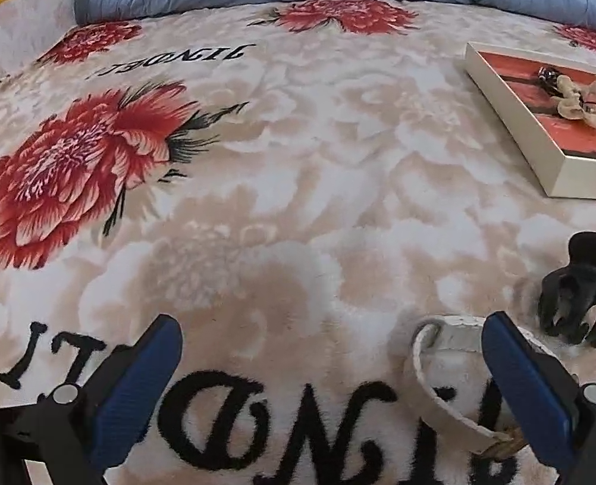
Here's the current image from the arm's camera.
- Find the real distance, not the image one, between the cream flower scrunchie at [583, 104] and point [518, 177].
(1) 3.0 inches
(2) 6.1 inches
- 2
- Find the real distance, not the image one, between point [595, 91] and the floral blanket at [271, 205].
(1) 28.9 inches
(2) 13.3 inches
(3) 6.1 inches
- 2
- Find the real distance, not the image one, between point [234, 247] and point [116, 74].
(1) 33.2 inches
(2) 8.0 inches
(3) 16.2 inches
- 3
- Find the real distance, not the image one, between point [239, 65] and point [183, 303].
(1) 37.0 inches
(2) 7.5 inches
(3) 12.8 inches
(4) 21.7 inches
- 3
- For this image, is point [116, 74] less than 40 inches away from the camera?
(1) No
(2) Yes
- 2
